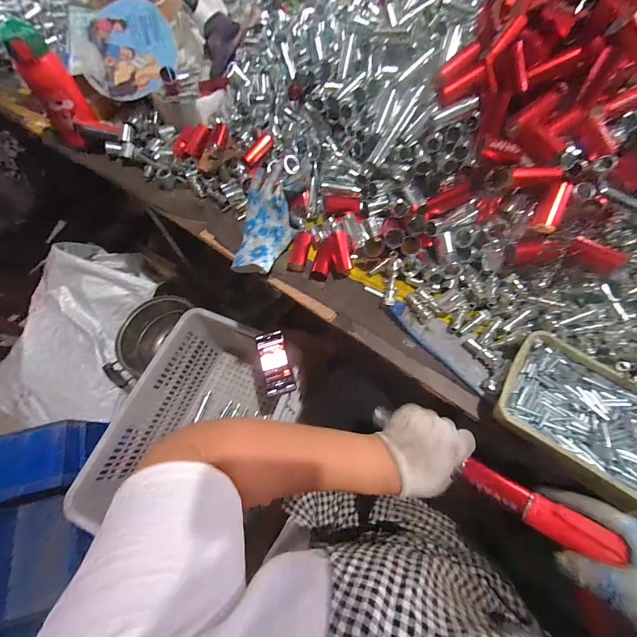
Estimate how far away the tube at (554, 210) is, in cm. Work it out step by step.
Edges: (563, 181), (540, 232)
True size: about 7.9 cm
Apparent size = sqrt((563 - 540)^2 + (232 - 181)^2) = 56 px
Focal length: about 290 px
Distance = focal length * true size / apparent size = 290 * 7.9 / 56 = 40.9 cm
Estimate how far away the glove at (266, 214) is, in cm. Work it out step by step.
Edges: (277, 166), (253, 272)
True size: about 18.6 cm
Apparent size = sqrt((277 - 253)^2 + (272 - 166)^2) = 109 px
Distance = focal length * true size / apparent size = 290 * 18.6 / 109 = 49.5 cm
